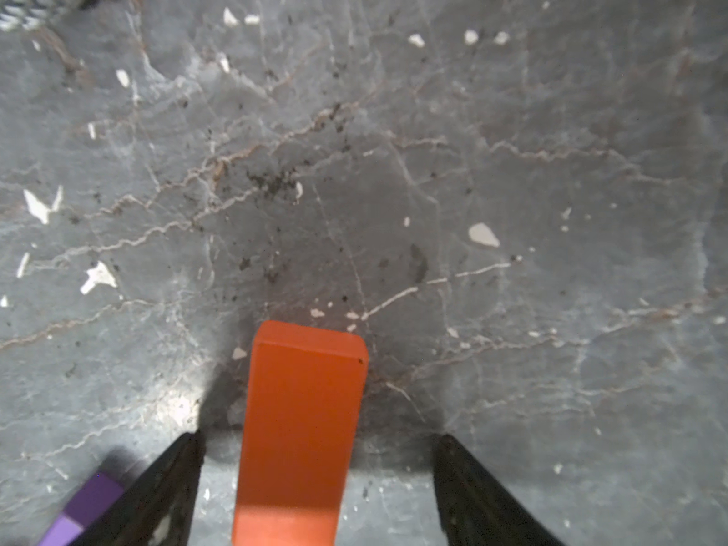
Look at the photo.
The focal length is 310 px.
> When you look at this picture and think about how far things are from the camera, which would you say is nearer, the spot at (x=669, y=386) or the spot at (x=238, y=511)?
the spot at (x=238, y=511)
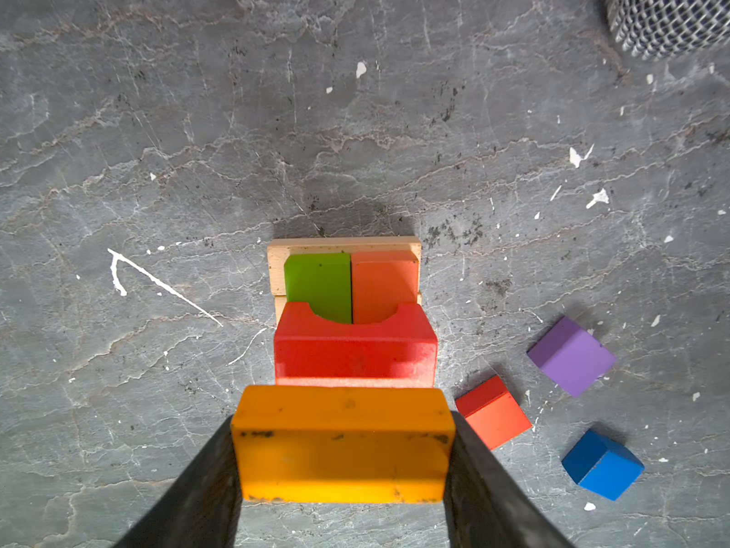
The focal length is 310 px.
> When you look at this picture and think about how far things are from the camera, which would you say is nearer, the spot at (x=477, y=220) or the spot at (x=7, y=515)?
the spot at (x=477, y=220)
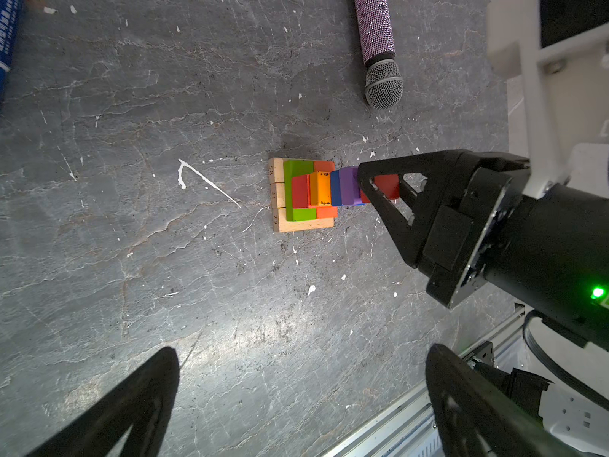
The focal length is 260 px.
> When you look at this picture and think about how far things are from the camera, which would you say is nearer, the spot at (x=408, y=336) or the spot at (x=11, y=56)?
the spot at (x=11, y=56)
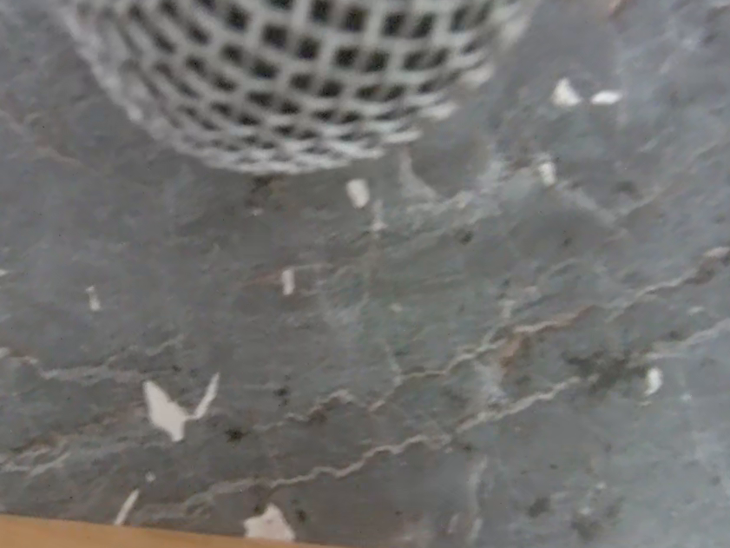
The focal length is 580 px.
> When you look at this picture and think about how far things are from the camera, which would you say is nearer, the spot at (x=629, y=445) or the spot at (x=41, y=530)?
the spot at (x=41, y=530)
